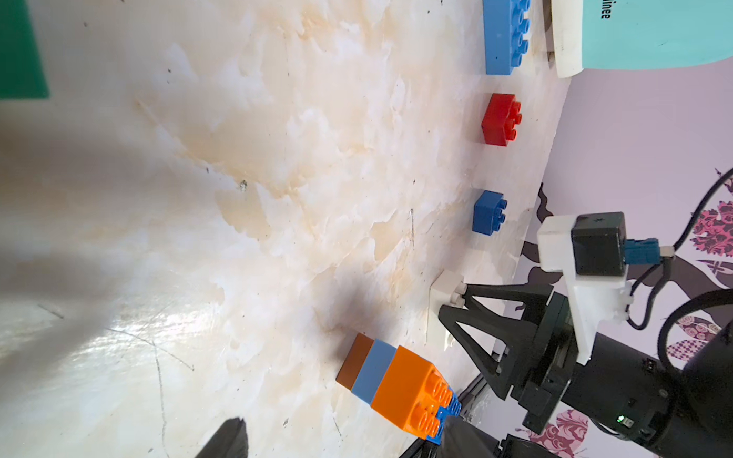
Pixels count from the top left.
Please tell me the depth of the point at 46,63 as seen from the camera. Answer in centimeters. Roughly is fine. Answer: 7
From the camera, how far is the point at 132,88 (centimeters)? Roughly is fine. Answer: 9
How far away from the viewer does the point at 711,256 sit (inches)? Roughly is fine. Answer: 24
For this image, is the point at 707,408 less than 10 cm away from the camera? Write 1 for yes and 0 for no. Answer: 0
